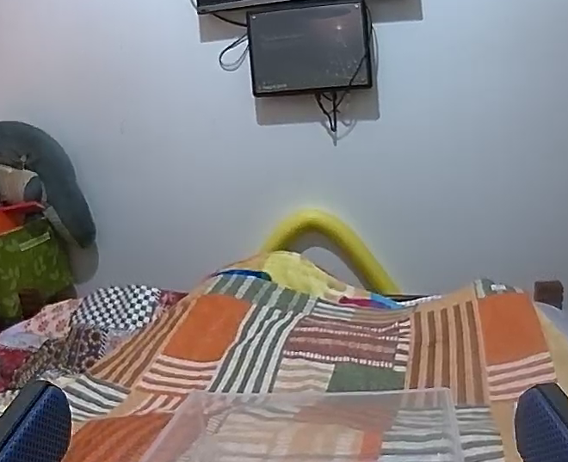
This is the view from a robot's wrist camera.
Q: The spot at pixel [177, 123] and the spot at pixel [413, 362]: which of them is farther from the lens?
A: the spot at pixel [177, 123]
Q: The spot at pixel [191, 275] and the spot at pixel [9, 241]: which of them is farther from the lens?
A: the spot at pixel [191, 275]
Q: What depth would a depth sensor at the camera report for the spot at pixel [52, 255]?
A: 1.91 m
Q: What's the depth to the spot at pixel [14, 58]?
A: 1.92 m
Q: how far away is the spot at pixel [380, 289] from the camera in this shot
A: 1.81 m
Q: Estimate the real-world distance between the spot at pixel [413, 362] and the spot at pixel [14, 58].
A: 1.97 m
